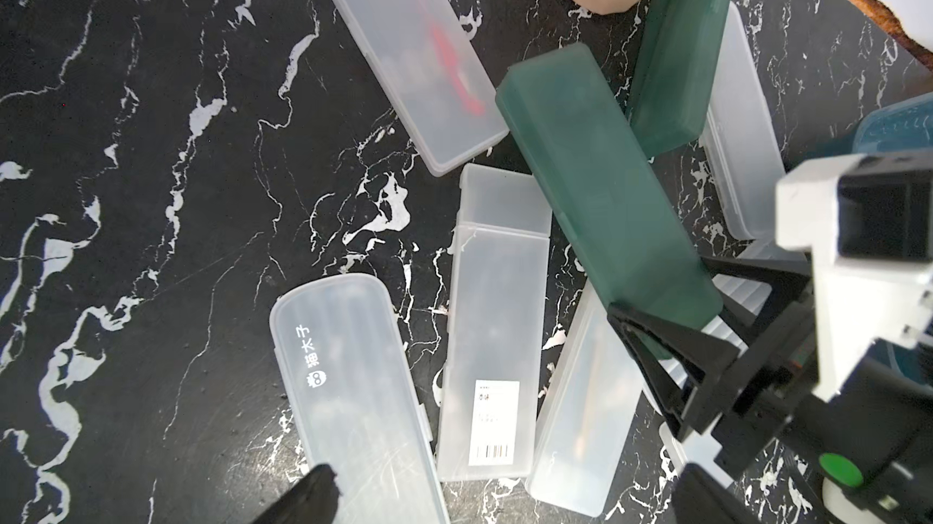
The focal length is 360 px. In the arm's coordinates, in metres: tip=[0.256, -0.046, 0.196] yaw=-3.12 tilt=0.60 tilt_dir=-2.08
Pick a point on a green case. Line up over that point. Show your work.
Green case: at (678, 57)
Going straight down, the gripper lands at: (426, 361)
Offset right in the picture ≈ 0.181 m
Offset up in the picture ≈ 0.215 m
Picture right, in the arm's axes = (cos(yaw), sin(yaw)) = (cos(-3.12), sin(-3.12)) = (-1.000, -0.022)
Picture up, in the arm's axes = (-sin(yaw), cos(yaw)) = (0.022, -1.000)
Move = offset right × picture right + offset up × picture up = 0.181 × (-1.000, -0.022) + 0.215 × (0.022, -1.000) = (-0.176, -0.219) m
Goal = tip + move = (0.256, -0.046) + (-0.176, -0.219) = (0.080, -0.265) m
Distance to move = √((-0.176)² + (-0.219)²) = 0.281 m
Lined up to begin with (within 0.02 m)? 0.281 ≥ 0.02, so no
